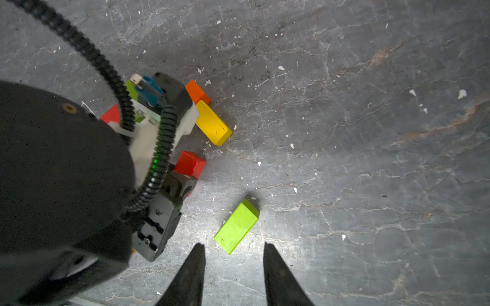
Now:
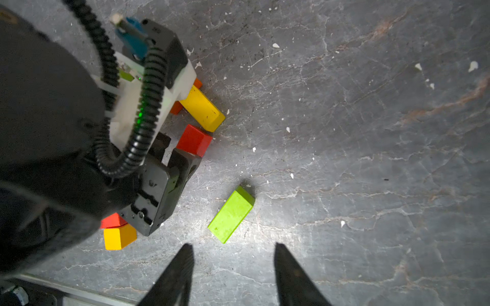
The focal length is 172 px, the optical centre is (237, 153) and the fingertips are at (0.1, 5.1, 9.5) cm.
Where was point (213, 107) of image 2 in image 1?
[222, 122]
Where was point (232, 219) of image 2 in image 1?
[238, 231]
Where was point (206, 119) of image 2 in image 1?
[215, 134]
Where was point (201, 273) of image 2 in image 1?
[205, 284]
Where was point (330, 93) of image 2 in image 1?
[331, 113]
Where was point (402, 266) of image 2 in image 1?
[401, 280]
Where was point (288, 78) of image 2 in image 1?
[292, 98]
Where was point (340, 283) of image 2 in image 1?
[342, 296]
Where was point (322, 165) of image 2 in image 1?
[324, 181]
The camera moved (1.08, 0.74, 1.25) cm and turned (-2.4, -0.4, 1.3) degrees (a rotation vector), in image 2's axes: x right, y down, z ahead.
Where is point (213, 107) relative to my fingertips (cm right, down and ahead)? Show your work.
Same point in image 1: (222, 122)
Lens distortion: small
With the camera's turn undone = (222, 122) rotated by (2.4, 0.4, -1.3) degrees = (222, 115)
Shift in x = 222 - 213 = 9 px, too small to triangulate
Depth ~ 21.9 cm
Right of the camera ~ -3.0 cm
Down from the camera ~ -5.5 cm
From the fingertips = (right, down, depth) - fingertips = (-3.0, -5.5, 21.9) - (0.1, 5.1, 9.5) = (-3.1, -10.6, 12.4) cm
If I closed now, would that point be between the fingertips? no
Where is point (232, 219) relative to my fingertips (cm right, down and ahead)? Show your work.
Same point in image 1: (238, 231)
Lens distortion: small
With the camera's turn undone = (238, 231) rotated by (2.4, 0.4, -1.3) degrees = (241, 222)
Shift in x = 241 - 232 = 9 px, too small to triangulate
Depth ~ 21.2 cm
Right of the camera ~ -0.6 cm
Down from the camera ~ 7.6 cm
From the fingertips = (right, down, depth) - fingertips = (-0.6, 7.6, 21.2) - (0.1, 5.1, 9.5) = (-0.7, 2.5, 11.7) cm
If I closed now, would that point be between the fingertips? no
